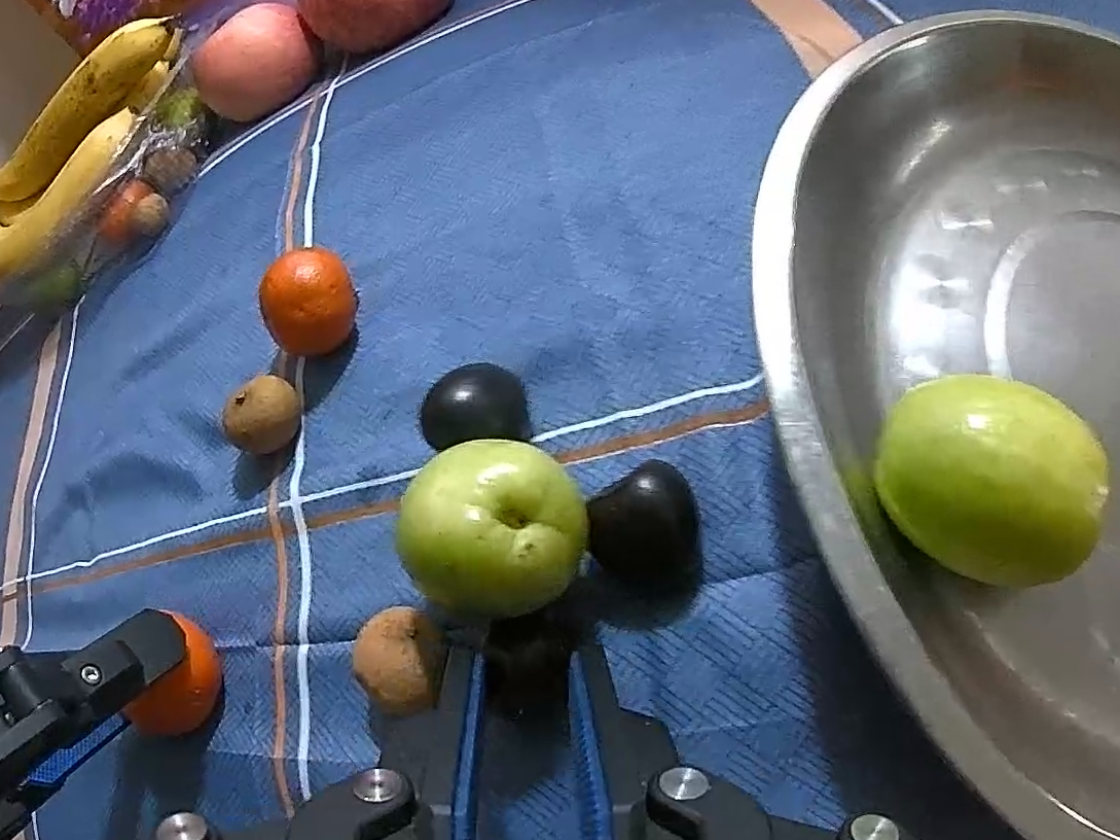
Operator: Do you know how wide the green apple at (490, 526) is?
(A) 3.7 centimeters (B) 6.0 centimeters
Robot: A
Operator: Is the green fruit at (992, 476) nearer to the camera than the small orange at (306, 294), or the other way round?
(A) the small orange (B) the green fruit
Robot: B
